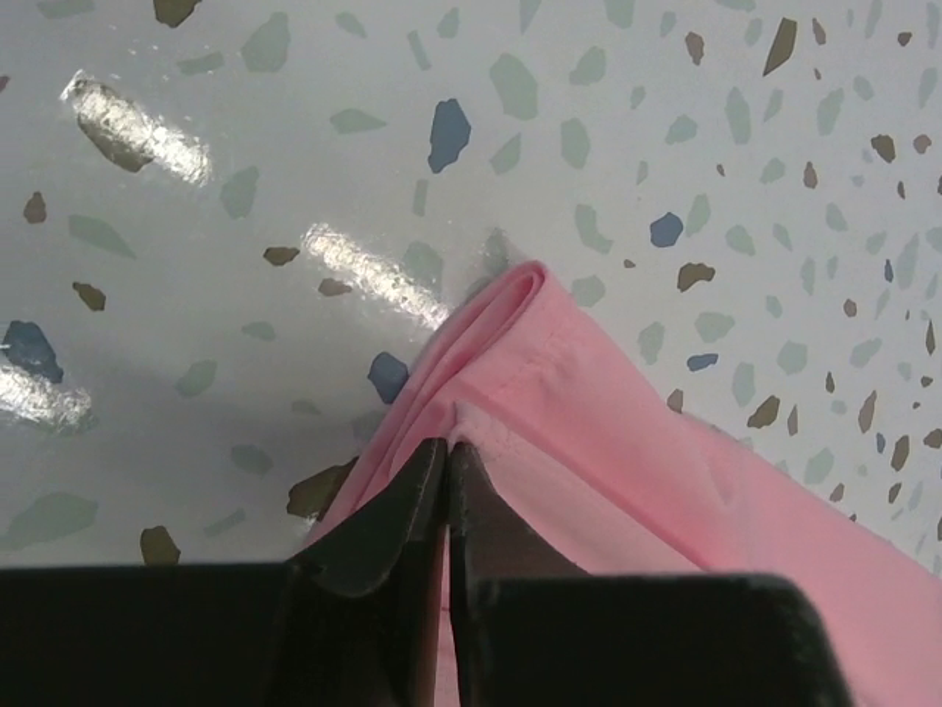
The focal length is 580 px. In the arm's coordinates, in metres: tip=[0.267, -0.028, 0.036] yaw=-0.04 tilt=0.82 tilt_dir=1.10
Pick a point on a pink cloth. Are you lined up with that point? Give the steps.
Pink cloth: at (636, 489)
Going straight down, the gripper lands at: (422, 435)
Error right in the picture ≈ 0.082 m
Error up in the picture ≈ -0.029 m
Picture right, in the arm's axes = (cos(yaw), sin(yaw)) = (cos(-0.04), sin(-0.04)) = (0.999, -0.040)
Picture up, in the arm's axes = (-sin(yaw), cos(yaw)) = (0.040, 0.999)
Move = error right * picture right + error up * picture up = 0.082 * (0.999, -0.040) + (-0.029) * (0.040, 0.999) = (0.081, -0.032) m
New position = tip + move = (0.267, -0.028) + (0.081, -0.032) = (0.348, -0.060) m
Distance to move = sqrt(0.081^2 + (-0.032)^2) = 0.087 m
Lined up (within 0.02 m)? 0.087 >= 0.02, so no
